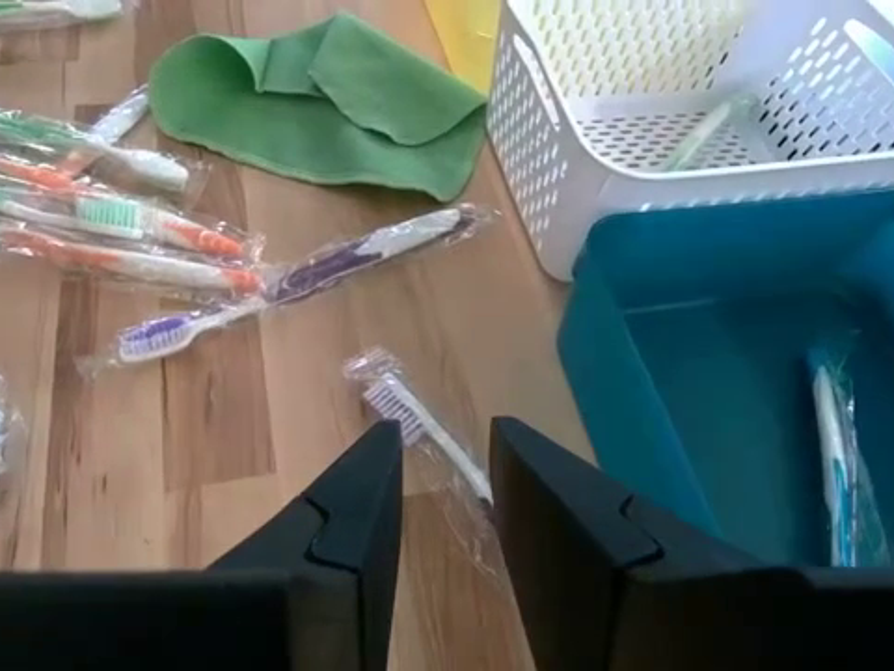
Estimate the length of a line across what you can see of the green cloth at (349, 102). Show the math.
Real size ≈ 17.8 cm
Edge pixels: (163, 56), (483, 136)
Size in pixels = √((483 − 163)² + (136 − 56)²) = 330 px
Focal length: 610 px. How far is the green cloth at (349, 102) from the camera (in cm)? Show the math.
Distance = focal length × real size / size in pixels = 610 × 17.8 / 330 = 32.9 cm
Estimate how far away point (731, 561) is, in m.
0.058
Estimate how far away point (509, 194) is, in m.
0.328
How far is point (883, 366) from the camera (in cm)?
29.2
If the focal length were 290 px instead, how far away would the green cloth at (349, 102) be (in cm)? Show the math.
Distance = focal length × real size / size in pixels = 290 × 17.8 / 330 = 15.6 cm
